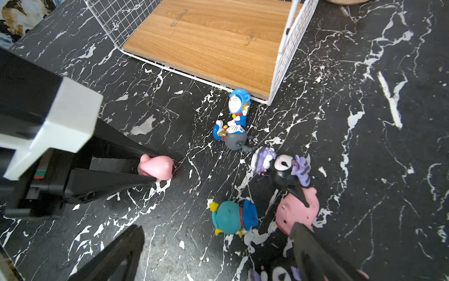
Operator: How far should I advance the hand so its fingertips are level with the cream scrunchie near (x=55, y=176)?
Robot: The camera can't see the cream scrunchie from here.
